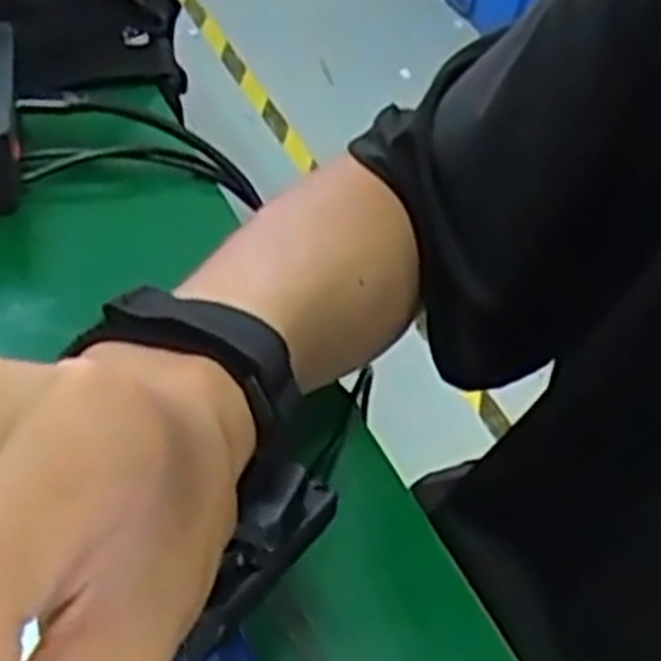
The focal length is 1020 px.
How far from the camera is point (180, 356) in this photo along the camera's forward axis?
246 mm

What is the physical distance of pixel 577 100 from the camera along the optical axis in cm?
30.8

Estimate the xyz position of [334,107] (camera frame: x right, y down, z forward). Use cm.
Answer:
(-0.1, -37.1, 179.7)

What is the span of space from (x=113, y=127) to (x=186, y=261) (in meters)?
0.076

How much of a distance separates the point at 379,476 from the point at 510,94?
135mm

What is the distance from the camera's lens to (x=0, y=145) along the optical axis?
0.405 m

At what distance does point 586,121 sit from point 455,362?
0.130 metres

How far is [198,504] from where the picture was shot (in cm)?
19.8

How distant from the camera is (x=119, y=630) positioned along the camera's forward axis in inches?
6.93

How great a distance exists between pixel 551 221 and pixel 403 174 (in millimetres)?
80

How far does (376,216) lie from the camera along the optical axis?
372mm

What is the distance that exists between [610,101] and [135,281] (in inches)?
10.69

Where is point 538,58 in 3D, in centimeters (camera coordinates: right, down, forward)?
(6.0, -7.9, 32.6)

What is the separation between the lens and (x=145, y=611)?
18.1cm

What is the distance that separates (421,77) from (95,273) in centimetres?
150.3

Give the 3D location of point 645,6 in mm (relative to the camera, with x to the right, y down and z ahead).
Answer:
(78, -81, 286)

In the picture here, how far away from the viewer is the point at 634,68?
0.291m

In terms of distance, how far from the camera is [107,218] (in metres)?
0.477
